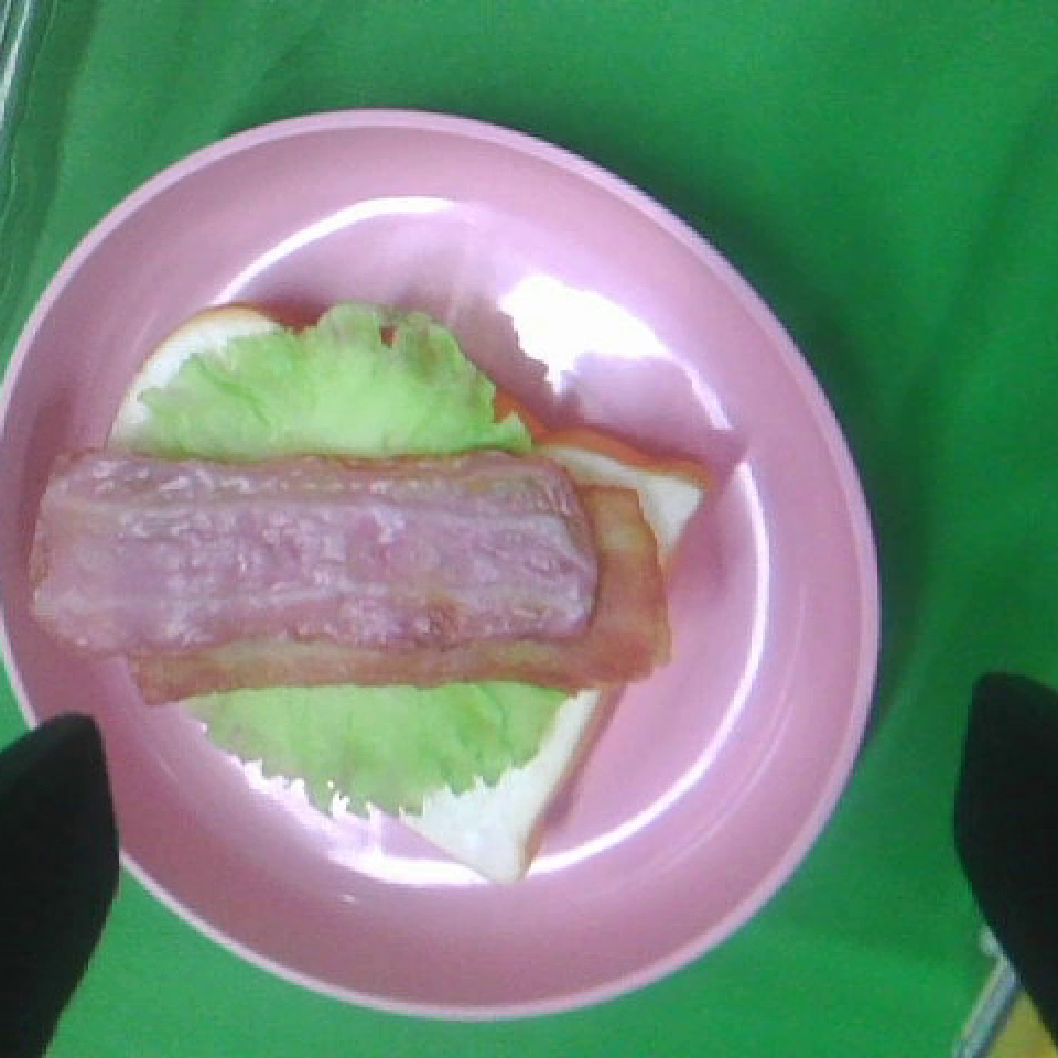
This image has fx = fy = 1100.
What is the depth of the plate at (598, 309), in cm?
23.8
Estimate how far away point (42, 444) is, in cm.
27.0
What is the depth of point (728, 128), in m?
0.236
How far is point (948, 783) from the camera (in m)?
0.251
